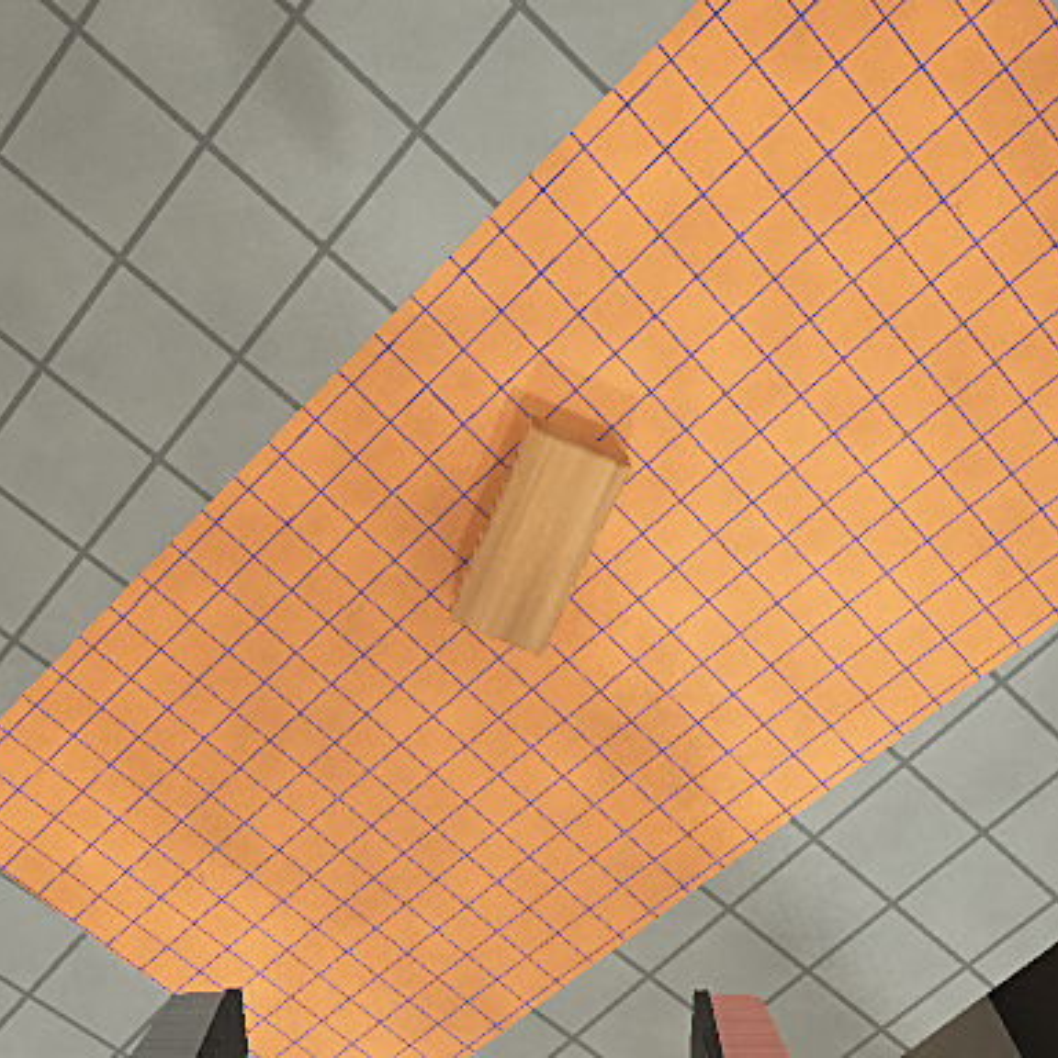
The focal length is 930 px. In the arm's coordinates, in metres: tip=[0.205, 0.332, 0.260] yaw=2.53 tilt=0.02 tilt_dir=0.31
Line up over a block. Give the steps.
Block: at (538, 535)
Where the gripper would land: (520, 549)
Offset right in the image ≈ 0.005 m
Offset up in the image ≈ 0.005 m
Image right, in the arm's axes = (cos(yaw), sin(yaw)) = (cos(2.53), sin(2.53)) = (-0.819, 0.574)
Image up, in the arm's axes = (-sin(yaw), cos(yaw)) = (-0.574, -0.819)
Move = offset right × image right + offset up × image up = 0.005 × (-0.819, 0.574) + 0.005 × (-0.574, -0.819) = (-0.007, -0.001) m
New position = tip + move = (0.205, 0.332) + (-0.007, -0.001) = (0.198, 0.331) m
Distance to move = √((-0.007)² + (-0.001)²) = 0.007 m
Lined up to begin with (within 0.02 m)? 0.007 < 0.02, so yes
